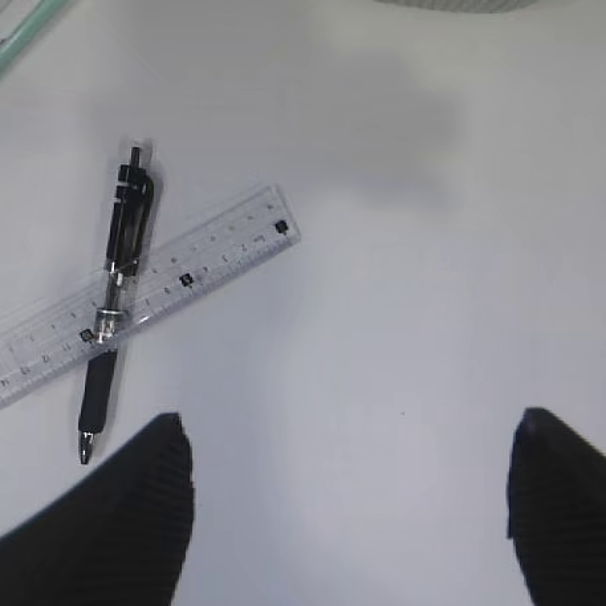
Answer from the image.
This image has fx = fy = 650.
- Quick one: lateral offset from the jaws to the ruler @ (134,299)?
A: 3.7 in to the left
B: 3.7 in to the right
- A
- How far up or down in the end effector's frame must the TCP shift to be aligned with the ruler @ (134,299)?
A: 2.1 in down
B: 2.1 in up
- A
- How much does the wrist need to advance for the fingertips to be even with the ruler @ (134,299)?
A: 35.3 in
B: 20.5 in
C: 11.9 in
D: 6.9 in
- D
